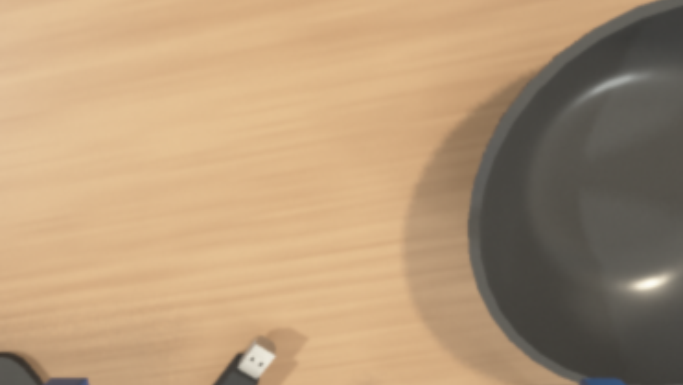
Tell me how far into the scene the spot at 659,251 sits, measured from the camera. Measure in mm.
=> 189 mm
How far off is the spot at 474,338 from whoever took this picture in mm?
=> 204 mm
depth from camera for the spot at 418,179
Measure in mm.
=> 185 mm
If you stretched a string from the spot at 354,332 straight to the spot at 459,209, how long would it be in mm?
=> 58 mm
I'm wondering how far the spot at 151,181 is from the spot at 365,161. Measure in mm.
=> 70 mm
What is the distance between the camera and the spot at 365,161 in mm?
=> 182 mm
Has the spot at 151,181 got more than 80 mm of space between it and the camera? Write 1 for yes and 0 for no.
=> 1
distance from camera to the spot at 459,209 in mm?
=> 188 mm
